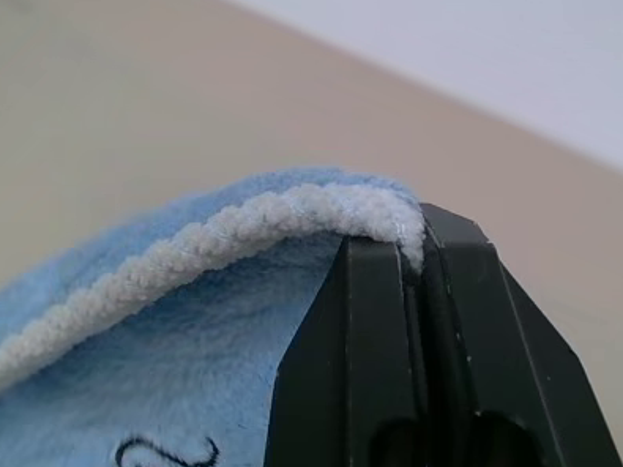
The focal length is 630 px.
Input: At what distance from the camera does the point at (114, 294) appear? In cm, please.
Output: 9.5 centimetres
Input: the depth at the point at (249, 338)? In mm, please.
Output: 103 millimetres
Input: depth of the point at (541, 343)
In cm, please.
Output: 6.7 centimetres
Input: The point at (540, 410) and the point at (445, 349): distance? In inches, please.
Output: 0.4 inches
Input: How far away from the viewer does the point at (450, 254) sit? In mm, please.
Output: 75 millimetres
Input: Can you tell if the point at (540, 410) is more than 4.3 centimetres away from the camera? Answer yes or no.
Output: yes
